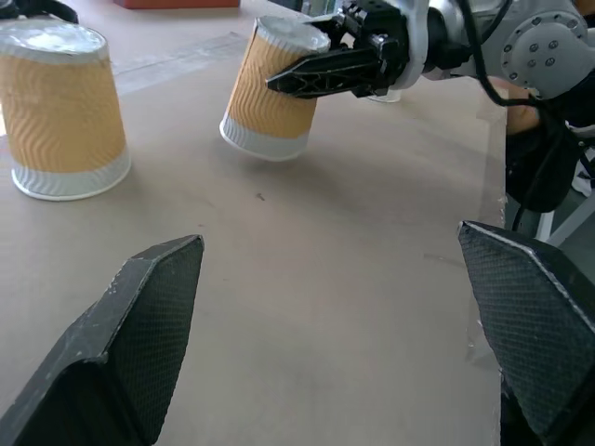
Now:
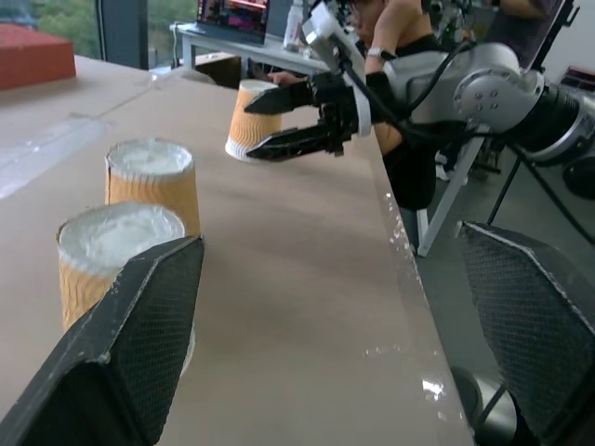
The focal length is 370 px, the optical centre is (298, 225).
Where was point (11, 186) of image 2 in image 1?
[179, 71]
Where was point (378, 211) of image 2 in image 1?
[483, 164]
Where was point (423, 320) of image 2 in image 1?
hidden
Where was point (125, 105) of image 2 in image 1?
hidden
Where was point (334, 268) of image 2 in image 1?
[419, 192]
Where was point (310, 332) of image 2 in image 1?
[380, 225]
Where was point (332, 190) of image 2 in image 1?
[442, 137]
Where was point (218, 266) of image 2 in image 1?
[319, 161]
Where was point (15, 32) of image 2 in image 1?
out of view
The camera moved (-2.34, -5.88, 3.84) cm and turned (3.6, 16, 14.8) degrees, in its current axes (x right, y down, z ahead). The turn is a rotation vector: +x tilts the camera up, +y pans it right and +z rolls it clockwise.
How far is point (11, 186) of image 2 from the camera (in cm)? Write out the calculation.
In image 1: (179, 71)
Lens distortion: too large to triangulate
Estimated depth ≈ 31.3 cm
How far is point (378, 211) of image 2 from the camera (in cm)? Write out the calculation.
In image 1: (483, 164)
Lens distortion: small
With the camera's turn undone = (483, 164) rotated by (-3.6, -16, -14.8) degrees = (351, 163)
Shift in y = 163 - 211 = -48 px
Pixels from centre = 163 - 225 = -62 px
Depth = (focal length * move down - pixels from centre * move ahead) / shift = (370 * (-5.88) - (-62) * 3.84) / (-48) = (-2175.6 - (-238.08)) / (-48) = -1937.52 / (-48) = 40.4 cm
